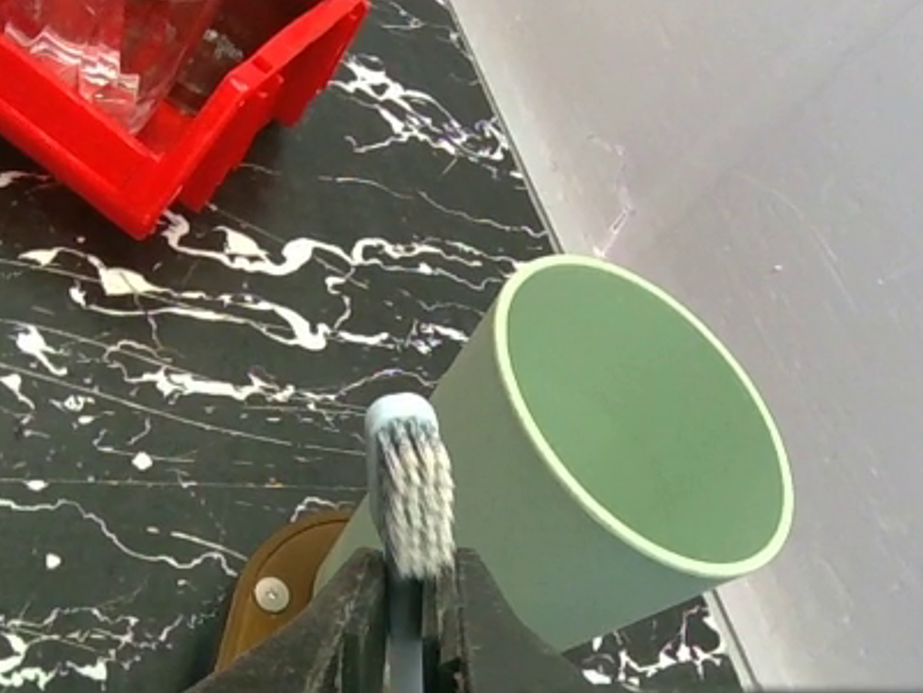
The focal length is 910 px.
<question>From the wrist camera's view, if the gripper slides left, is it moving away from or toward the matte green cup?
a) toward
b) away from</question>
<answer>b)</answer>
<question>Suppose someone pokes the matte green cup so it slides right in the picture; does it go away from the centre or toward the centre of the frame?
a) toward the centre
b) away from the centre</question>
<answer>b)</answer>
